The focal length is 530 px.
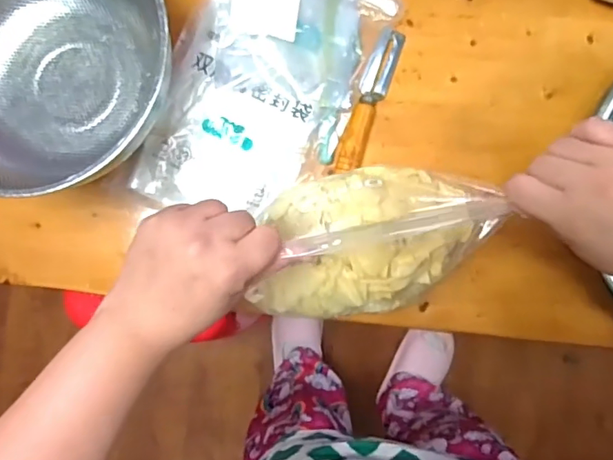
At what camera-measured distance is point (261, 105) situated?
535 mm

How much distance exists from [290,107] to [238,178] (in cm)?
9.2

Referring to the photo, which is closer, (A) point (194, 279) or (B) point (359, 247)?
(A) point (194, 279)

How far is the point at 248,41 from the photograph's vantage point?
519 millimetres

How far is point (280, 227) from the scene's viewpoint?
48.4 centimetres

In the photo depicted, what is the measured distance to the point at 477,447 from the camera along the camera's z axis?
0.869 m

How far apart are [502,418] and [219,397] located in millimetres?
702

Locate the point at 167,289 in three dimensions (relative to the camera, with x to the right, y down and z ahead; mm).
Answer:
(-89, 37, 332)

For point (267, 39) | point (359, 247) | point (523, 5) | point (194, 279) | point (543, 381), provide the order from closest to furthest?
point (194, 279) < point (359, 247) < point (267, 39) < point (523, 5) < point (543, 381)

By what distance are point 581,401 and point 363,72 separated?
1.185 meters

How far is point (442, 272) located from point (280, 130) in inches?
8.45

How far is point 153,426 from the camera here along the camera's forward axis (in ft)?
4.586

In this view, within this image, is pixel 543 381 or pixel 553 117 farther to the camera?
pixel 543 381

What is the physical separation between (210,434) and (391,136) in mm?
1087

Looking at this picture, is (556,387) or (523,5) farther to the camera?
(556,387)

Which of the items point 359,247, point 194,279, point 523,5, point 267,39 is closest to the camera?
point 194,279

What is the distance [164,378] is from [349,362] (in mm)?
485

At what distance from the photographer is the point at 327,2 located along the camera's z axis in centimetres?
54.2

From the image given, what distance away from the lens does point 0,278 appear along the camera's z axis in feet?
1.886

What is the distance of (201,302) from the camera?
33.0cm

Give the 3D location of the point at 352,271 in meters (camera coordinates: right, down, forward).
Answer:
(0.038, 0.034, 0.454)

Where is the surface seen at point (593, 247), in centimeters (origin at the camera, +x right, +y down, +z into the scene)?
(17.9, 1.0, 34.8)

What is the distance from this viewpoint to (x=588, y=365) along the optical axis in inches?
54.21
